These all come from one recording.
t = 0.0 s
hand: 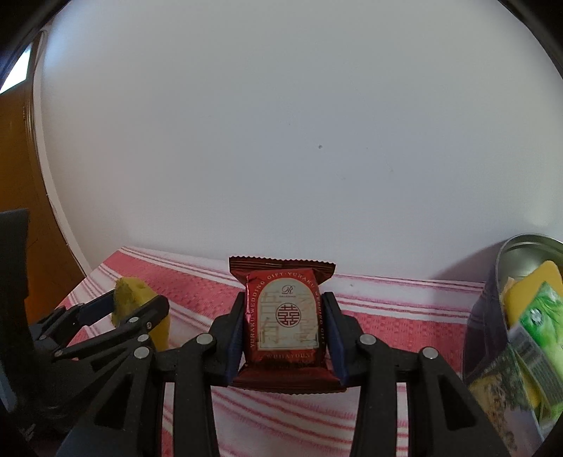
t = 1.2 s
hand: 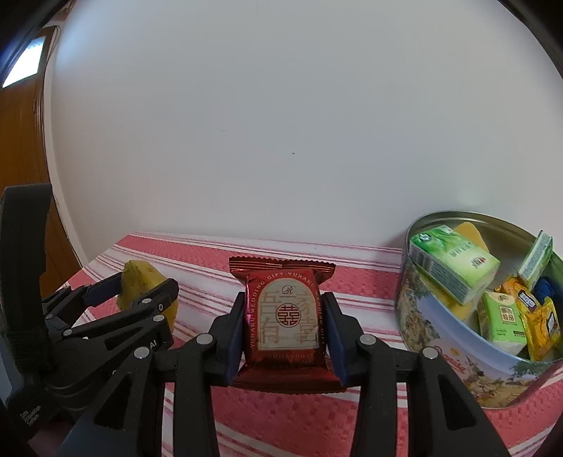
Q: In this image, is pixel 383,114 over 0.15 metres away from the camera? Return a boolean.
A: true
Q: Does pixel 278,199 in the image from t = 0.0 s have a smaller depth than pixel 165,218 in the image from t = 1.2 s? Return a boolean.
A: true
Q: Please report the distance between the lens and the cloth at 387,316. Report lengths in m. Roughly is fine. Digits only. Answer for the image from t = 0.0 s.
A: 0.22
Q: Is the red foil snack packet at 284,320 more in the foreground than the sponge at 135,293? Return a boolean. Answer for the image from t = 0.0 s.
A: true
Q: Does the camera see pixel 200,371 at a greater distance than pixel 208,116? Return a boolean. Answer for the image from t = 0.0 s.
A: false
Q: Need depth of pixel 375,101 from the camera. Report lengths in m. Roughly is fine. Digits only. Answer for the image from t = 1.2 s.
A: 0.23
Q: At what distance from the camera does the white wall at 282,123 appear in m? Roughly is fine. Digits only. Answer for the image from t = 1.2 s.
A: 0.29
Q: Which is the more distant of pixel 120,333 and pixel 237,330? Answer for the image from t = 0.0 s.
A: pixel 120,333
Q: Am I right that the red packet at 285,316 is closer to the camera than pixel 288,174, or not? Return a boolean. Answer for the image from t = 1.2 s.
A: true
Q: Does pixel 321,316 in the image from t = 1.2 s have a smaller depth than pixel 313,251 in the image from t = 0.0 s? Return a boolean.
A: true
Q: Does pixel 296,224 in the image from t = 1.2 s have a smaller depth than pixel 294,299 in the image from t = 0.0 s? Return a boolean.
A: false
